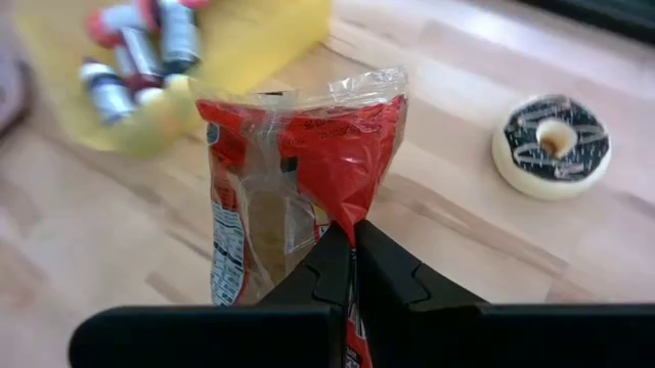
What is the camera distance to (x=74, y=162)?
1.086ft

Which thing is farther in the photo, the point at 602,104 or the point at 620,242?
the point at 602,104

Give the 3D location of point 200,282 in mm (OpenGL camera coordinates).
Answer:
(-106, -85, -280)

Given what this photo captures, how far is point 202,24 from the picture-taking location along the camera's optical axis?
0.366 m

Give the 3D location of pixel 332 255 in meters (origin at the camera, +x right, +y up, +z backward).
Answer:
(0.002, -0.017, -0.079)

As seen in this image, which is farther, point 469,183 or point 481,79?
point 481,79

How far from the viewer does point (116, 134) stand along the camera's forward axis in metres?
0.274

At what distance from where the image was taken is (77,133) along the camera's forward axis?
26.9cm

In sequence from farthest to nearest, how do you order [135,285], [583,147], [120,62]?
[120,62] > [135,285] > [583,147]

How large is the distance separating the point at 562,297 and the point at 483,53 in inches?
8.75

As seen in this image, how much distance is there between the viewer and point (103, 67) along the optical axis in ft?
1.072

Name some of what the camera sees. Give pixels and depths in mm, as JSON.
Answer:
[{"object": "chocolate-iced doughnut", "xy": [553, 144], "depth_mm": 257}]

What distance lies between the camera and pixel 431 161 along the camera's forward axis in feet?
0.950

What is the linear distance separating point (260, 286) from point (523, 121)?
0.789 feet

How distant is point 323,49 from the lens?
1.108 ft

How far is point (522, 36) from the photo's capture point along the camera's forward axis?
31.6 cm

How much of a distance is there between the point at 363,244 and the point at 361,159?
3.1 cm
